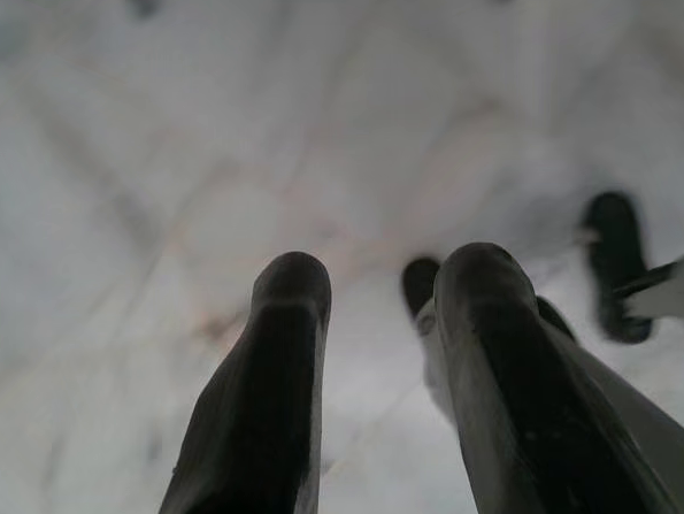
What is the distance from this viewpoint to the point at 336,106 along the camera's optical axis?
1.843 ft

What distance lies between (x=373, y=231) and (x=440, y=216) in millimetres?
84

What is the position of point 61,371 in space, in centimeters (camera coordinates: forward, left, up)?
(64.9, 38.6, -15.8)

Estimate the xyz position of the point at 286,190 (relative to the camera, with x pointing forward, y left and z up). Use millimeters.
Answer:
(581, 68, 82)

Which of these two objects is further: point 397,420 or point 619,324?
point 397,420

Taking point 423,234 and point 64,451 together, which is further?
point 64,451

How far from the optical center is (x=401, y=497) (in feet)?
2.026

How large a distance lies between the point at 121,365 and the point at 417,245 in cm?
42.7

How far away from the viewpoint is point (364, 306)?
590mm

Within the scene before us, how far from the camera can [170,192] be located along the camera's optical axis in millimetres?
598

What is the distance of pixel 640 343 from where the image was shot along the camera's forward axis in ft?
1.699

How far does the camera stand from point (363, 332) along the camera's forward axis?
59.4 cm

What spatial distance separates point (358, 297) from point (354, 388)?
0.119 m

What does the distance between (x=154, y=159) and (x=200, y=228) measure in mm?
104

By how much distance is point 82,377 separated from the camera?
646 millimetres

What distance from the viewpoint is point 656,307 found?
18.26 inches

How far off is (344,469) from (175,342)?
28.1cm

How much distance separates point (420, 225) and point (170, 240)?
0.318 meters

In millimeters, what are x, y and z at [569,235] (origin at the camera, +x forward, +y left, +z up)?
(561, -276, 26)

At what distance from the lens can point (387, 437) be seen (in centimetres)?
60.7

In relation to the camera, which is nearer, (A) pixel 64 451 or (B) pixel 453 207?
(B) pixel 453 207
